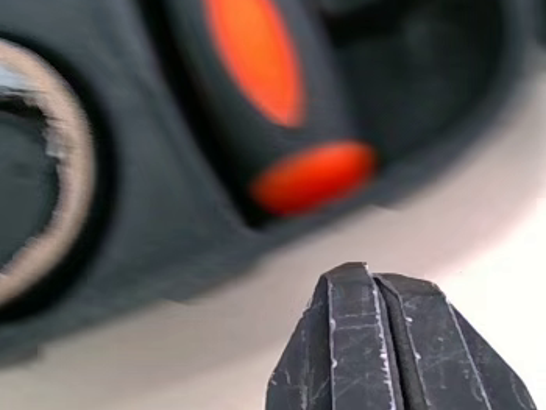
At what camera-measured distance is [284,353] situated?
0.256ft

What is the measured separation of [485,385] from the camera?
0.065 meters

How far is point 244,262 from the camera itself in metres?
0.106

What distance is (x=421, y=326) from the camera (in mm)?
73

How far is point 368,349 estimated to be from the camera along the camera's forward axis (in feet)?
0.228

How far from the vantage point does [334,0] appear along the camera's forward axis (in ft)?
0.418

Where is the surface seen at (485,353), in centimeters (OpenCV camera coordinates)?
(2.5, 1.7, 7.1)

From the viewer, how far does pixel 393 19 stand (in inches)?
5.19

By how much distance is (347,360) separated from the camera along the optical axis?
0.225ft

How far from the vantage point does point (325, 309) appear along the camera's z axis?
83 millimetres
